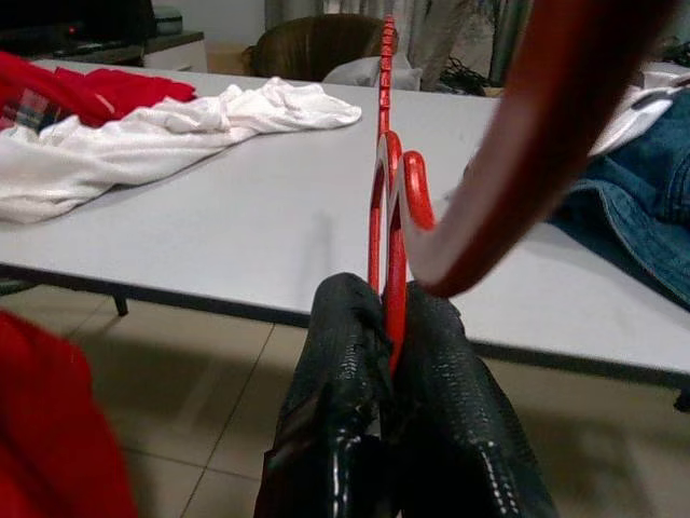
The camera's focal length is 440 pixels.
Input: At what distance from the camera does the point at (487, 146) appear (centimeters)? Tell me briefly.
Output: The z-distance from the camera to the point at (487, 146) is 4.9 cm.
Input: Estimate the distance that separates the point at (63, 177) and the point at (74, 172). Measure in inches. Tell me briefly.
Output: distance from the point at (63, 177) to the point at (74, 172) is roughly 0.4 in
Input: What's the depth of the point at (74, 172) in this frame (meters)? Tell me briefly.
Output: In this image, the depth of the point at (74, 172) is roughly 0.387 m.
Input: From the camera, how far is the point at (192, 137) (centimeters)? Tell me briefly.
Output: The camera sees the point at (192, 137) at a depth of 48.0 cm.
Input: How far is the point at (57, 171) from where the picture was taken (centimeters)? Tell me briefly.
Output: Measured from the camera, the point at (57, 171) is 38.3 cm away.
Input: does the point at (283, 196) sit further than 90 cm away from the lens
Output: nope
